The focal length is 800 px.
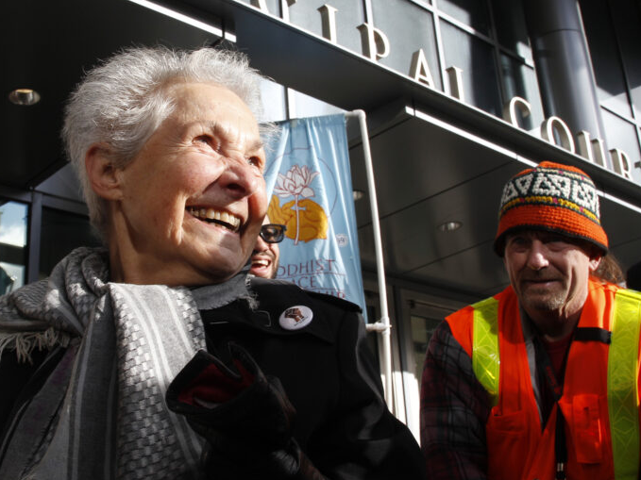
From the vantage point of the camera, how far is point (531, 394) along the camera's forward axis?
2.56m

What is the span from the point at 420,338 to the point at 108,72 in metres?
8.31

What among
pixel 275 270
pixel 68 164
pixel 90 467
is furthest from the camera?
pixel 68 164

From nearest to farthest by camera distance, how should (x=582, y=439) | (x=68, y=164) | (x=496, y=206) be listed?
1. (x=582, y=439)
2. (x=68, y=164)
3. (x=496, y=206)

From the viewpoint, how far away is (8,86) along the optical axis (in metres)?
4.82

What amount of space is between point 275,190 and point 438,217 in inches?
152

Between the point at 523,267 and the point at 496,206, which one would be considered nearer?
the point at 523,267

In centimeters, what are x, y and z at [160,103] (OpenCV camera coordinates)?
(-33, -28, 162)

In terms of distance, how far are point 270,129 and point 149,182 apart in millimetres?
560

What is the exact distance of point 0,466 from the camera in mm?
1287

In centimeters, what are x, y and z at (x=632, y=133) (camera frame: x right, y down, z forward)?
(469, -162, 1245)

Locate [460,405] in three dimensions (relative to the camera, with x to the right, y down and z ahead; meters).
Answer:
(0.44, 0.53, 2.63)

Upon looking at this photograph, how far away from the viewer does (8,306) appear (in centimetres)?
157

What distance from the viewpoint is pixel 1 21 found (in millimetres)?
4184

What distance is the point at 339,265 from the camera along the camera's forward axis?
443 cm

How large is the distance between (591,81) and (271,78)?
18.2ft

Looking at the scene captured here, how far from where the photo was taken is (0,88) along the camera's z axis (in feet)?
15.8

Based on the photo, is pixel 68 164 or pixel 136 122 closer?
pixel 136 122

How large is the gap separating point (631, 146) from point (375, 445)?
39.5ft

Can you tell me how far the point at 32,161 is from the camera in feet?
18.9

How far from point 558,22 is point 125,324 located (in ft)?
32.9

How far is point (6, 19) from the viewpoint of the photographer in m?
4.17

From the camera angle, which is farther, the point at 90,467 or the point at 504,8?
the point at 504,8
